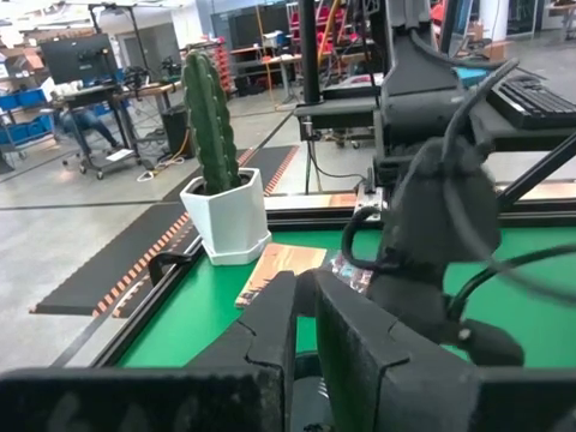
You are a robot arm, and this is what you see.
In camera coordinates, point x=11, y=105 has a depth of 4.78 metres.
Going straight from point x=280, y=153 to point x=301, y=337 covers 3.42 metres.
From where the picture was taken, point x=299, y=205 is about 0.84 metres away.
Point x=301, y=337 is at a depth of 0.50 metres.
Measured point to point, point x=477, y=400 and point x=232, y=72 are 6.12 metres apart.
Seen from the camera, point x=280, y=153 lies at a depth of 3.82 metres.
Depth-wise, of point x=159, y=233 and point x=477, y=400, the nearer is point x=477, y=400.
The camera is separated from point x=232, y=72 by 5.71 metres.
